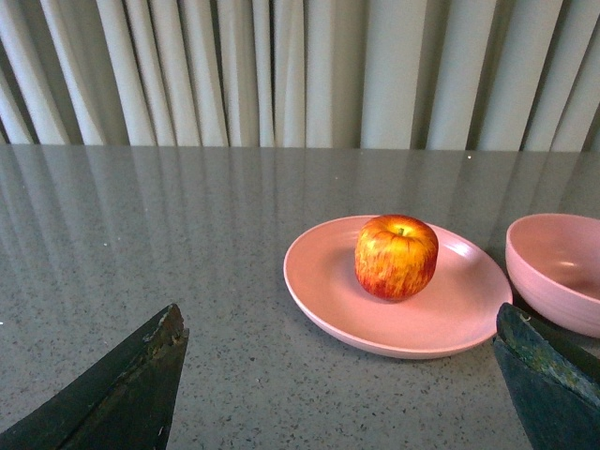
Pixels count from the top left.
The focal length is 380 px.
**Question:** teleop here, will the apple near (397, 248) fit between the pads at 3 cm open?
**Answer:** no

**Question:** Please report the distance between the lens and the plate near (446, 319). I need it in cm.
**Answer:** Its depth is about 30.6 cm.

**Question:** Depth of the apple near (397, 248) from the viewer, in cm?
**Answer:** It's roughly 29.0 cm from the lens.

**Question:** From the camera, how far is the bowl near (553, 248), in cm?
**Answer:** Maybe 36.1 cm.

